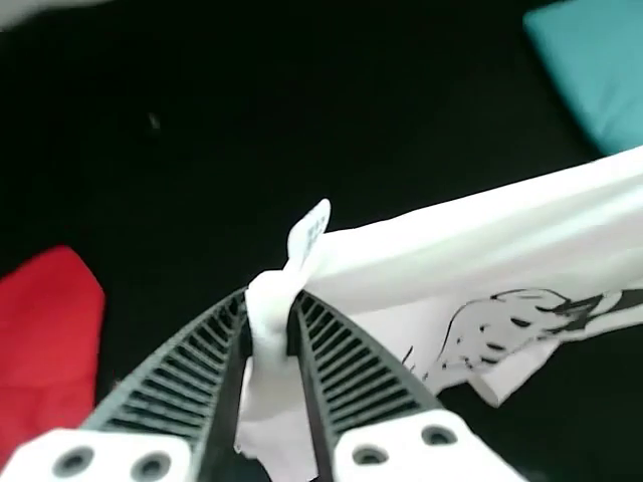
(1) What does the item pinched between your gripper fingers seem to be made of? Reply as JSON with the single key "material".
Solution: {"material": "fabric"}
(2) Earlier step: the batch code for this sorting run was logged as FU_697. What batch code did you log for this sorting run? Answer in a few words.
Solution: FU_697
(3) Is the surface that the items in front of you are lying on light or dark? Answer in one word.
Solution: Dark
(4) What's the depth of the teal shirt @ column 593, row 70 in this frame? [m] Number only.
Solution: 0.408
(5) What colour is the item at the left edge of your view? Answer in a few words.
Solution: Bright red
